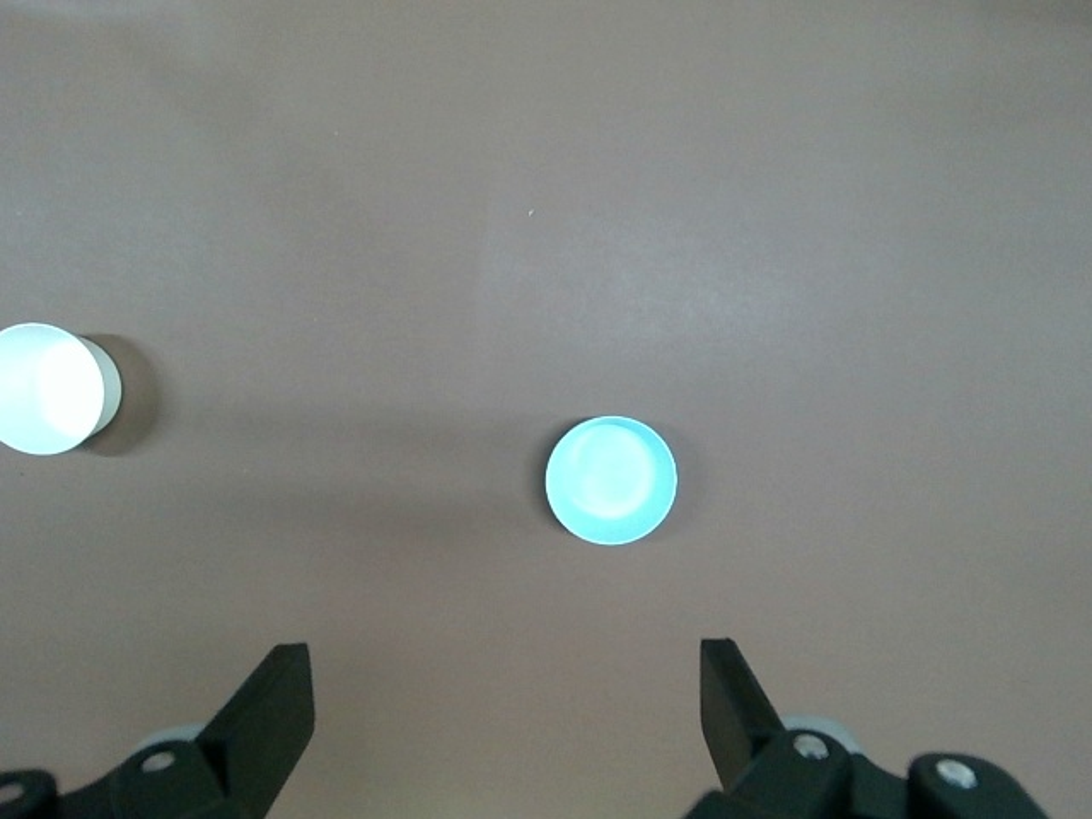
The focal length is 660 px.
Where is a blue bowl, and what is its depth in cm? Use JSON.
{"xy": [611, 478], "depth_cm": 63.2}
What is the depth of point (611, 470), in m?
0.632
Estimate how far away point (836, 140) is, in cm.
60.7
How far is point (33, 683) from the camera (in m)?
0.672
